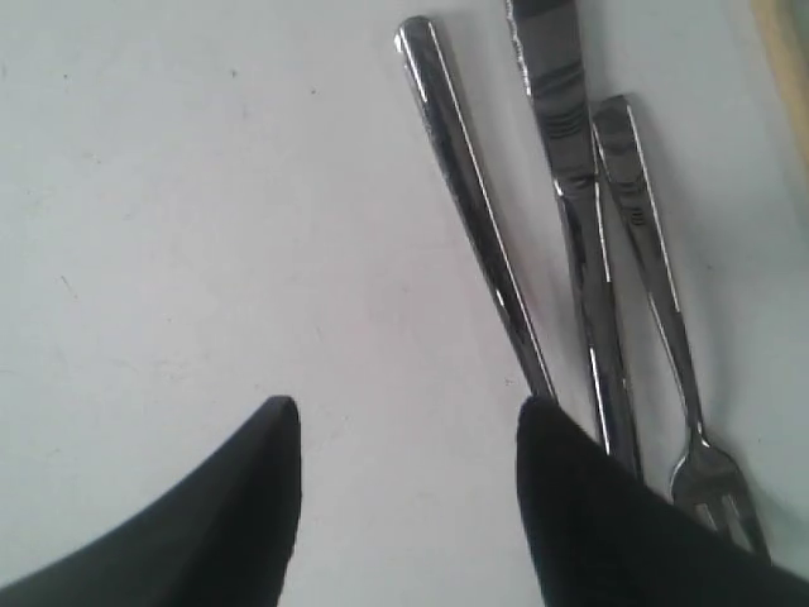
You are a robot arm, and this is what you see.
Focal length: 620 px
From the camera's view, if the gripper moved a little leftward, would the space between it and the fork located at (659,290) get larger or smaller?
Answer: larger
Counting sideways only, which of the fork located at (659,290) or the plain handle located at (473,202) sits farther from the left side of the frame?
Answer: the fork
